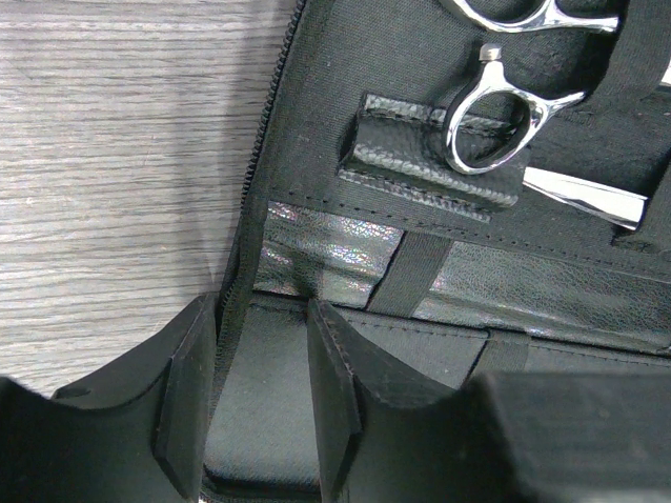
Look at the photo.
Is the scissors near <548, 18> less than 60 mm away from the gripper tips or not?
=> no
